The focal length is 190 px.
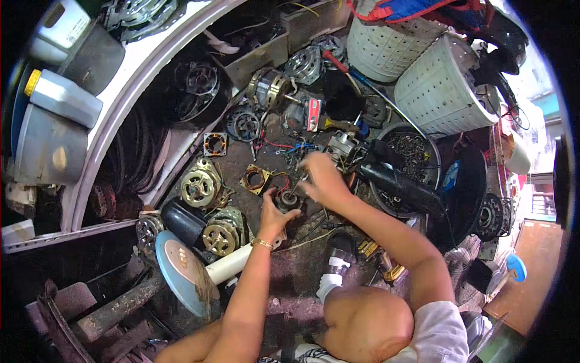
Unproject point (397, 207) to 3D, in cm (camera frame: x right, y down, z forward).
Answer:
(36.8, 8.2, 51.6)

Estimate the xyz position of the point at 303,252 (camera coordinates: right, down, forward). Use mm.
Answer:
(70, 236, 597)

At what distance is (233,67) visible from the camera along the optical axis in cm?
41.7

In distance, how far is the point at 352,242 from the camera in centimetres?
56.3

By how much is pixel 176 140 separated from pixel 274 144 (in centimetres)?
33.0

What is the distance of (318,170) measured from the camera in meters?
0.377

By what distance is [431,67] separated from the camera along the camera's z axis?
0.302 metres

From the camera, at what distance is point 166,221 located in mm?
512

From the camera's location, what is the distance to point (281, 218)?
0.473 metres

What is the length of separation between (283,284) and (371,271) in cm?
32.5

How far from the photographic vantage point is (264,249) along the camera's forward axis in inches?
16.16

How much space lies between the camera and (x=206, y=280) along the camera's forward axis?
44.7 cm

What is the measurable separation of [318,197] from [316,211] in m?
0.221

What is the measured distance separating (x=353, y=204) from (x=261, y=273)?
24.2 centimetres

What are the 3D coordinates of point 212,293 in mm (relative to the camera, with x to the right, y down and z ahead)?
(-204, 324, 444)

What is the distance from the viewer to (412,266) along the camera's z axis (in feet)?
0.878

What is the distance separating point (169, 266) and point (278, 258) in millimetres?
364
